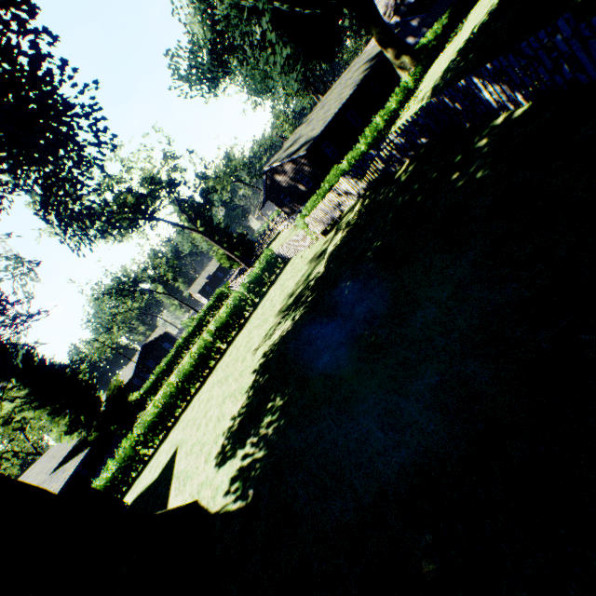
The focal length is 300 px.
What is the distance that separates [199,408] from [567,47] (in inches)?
774

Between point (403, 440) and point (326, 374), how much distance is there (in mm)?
3554

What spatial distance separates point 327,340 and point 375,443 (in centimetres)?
452

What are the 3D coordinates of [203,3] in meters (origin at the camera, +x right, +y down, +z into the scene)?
(-6.23, -19.43, 19.64)

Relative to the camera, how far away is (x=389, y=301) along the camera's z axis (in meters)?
7.62

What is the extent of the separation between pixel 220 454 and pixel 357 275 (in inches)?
322

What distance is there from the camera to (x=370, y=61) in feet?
105

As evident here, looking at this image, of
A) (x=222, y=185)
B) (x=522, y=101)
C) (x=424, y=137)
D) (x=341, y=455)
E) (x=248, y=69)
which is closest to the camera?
(x=341, y=455)

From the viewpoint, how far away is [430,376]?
545cm

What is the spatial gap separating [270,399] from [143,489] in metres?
11.8

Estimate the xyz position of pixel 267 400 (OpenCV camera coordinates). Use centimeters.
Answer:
(-107, 364, 1055)

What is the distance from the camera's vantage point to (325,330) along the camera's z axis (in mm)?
10406

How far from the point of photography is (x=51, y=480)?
15117 millimetres

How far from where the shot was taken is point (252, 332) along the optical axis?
19000 mm

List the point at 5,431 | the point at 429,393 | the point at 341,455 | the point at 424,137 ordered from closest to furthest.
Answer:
the point at 429,393 → the point at 341,455 → the point at 424,137 → the point at 5,431

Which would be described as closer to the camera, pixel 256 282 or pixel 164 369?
pixel 256 282

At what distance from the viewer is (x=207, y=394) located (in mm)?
18422

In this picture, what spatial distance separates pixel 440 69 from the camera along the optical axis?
14305mm

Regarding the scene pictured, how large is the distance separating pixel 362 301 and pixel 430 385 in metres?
3.90

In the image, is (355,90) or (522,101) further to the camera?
(355,90)

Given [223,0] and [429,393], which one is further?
[223,0]

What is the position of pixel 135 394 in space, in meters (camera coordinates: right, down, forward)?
(-20.91, 12.40, 38.34)

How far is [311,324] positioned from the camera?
11.8 meters
